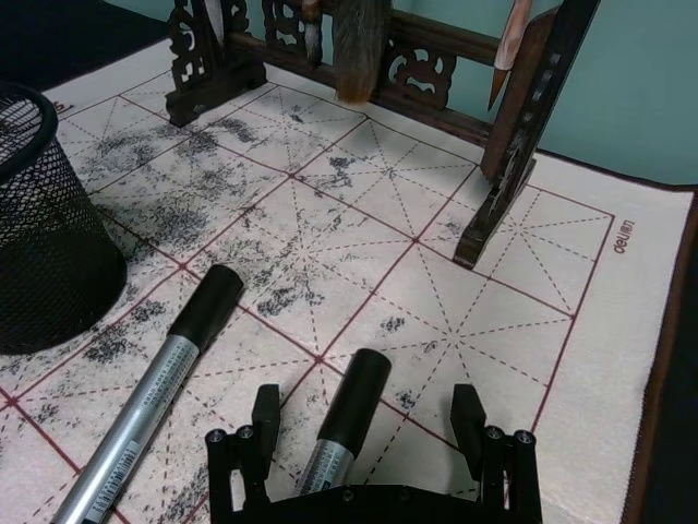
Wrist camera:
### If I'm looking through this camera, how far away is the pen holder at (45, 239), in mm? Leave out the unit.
180

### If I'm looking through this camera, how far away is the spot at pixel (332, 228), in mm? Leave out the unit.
269

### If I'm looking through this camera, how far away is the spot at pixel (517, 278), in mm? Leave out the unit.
247

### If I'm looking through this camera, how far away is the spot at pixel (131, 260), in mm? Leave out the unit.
249

